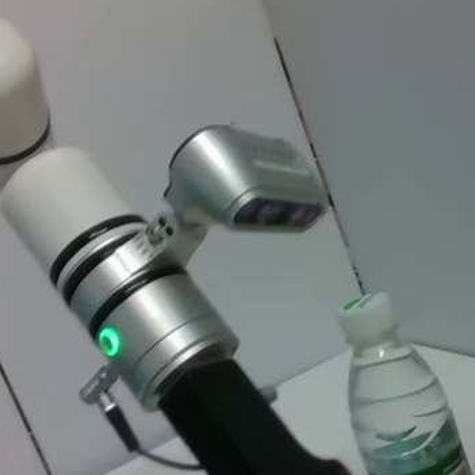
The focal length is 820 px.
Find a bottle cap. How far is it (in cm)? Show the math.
Location: (366, 317)
Opposite edges: (342, 326), (391, 307)
Size in the image = √((391 − 342)² + (326 − 307)²) = 53 px
Actual size ≈ 3.0 cm
Distance from the camera = focal length × actual size / size in the image = 820 × 3.0 / 53 = 46.4 cm
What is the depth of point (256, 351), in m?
0.96
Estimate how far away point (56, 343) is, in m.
0.87
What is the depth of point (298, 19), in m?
0.87
